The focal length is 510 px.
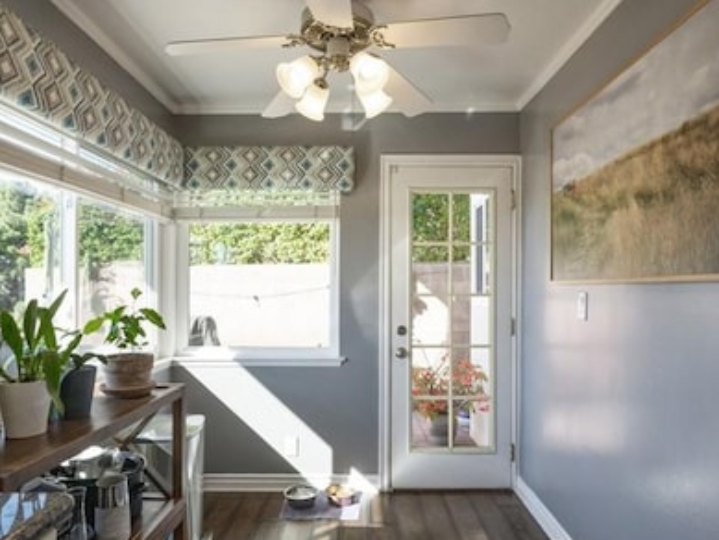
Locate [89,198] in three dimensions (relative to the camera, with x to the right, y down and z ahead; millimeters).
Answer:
(-1183, -302, 2252)

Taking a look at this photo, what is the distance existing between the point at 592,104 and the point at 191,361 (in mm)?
2467

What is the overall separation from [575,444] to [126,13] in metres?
2.64

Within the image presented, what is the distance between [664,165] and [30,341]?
6.05 ft

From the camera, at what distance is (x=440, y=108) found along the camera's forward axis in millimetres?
3135

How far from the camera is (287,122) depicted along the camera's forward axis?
3.13 metres

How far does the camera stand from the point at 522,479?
2.89 metres

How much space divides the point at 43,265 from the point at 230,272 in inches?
49.5

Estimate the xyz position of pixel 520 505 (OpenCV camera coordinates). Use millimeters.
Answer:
(908, 1341, 2793)

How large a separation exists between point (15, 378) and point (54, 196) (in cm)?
110

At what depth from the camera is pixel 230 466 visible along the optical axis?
3.00m

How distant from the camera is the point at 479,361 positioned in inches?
121

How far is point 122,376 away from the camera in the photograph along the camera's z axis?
1622 mm

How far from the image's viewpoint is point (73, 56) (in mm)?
2107

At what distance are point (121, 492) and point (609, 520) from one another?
1757mm

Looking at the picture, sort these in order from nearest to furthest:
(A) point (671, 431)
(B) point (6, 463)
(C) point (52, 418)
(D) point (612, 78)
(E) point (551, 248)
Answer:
1. (B) point (6, 463)
2. (C) point (52, 418)
3. (A) point (671, 431)
4. (D) point (612, 78)
5. (E) point (551, 248)

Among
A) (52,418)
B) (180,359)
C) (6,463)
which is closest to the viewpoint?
(6,463)

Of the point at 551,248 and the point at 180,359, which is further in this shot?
the point at 180,359

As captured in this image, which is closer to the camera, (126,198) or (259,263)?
(126,198)

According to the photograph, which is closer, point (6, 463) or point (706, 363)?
point (6, 463)

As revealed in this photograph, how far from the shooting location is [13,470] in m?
0.94

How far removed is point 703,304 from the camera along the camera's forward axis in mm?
1448

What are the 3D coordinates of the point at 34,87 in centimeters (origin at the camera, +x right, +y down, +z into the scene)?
(-105, -58, 168)
